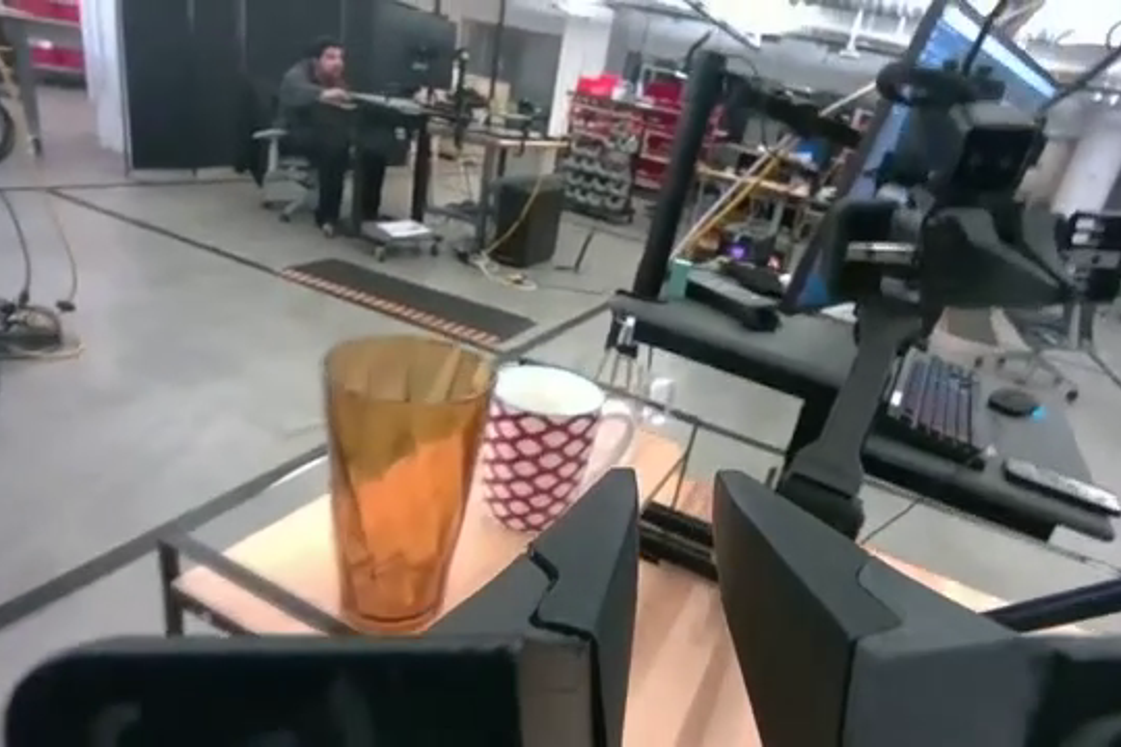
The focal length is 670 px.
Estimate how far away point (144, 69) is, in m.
4.447
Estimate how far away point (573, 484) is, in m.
0.498
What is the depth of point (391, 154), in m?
4.579
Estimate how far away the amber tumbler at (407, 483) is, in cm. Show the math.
Real size ≈ 7.2 cm
Edge pixels: (331, 483), (472, 483)
Size in the image = 472 − 331 = 141 px
Depth = focal length × real size / size in the image = 670 × 7.2 / 141 = 34.2 cm
